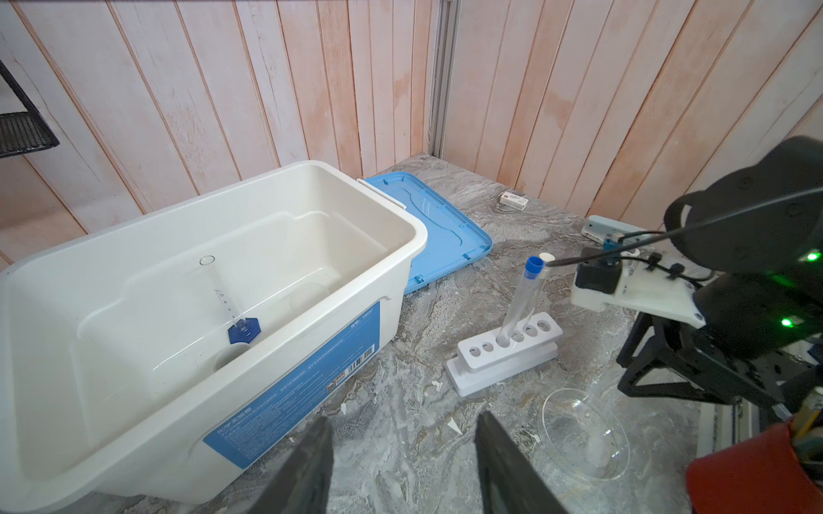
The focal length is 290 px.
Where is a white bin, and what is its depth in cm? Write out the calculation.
Location: (118, 391)
Edge pixels: (157, 212), (247, 466)
Size in pixels = √((247 − 157)² + (466 − 212)²) = 269 px
Actual size ≈ 26.2 cm
Depth = focal length × actual size / size in pixels = 290 × 26.2 / 269 = 28.2 cm
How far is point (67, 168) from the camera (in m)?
0.351
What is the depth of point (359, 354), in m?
0.343
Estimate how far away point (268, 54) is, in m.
0.463
